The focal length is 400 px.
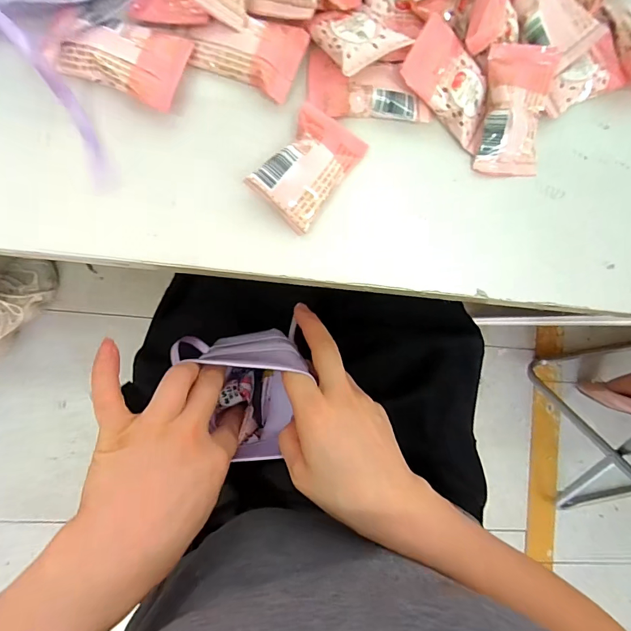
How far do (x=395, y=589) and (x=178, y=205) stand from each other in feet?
0.767

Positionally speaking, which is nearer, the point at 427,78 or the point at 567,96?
the point at 427,78

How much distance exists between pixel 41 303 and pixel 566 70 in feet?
3.133

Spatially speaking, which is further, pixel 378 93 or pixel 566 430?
pixel 566 430

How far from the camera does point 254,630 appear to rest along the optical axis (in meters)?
0.174

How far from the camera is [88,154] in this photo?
0.219m

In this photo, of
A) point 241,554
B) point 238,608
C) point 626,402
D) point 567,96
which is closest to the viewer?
point 238,608

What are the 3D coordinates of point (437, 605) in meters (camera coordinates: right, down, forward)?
(0.059, 0.139, 0.195)

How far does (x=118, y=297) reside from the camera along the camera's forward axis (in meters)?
0.942

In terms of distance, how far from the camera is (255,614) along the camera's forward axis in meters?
0.184

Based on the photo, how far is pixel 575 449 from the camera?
42.42 inches

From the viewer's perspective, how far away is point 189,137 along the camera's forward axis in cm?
22.4

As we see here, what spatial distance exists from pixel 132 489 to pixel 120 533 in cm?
2.2

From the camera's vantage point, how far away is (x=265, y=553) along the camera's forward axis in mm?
267

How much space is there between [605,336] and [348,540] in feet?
3.426

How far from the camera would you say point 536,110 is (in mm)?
238

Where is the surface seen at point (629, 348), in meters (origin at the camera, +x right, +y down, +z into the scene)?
(0.779, 0.082, 1.002)

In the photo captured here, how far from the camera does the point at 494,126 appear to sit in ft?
0.773

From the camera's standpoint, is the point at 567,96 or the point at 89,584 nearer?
the point at 89,584

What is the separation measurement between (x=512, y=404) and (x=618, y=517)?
406 millimetres

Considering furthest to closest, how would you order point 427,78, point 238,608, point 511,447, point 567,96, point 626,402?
1. point 511,447
2. point 626,402
3. point 567,96
4. point 427,78
5. point 238,608

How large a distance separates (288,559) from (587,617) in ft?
0.702

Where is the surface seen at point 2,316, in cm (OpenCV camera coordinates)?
(-59.7, 0.2, 77.1)
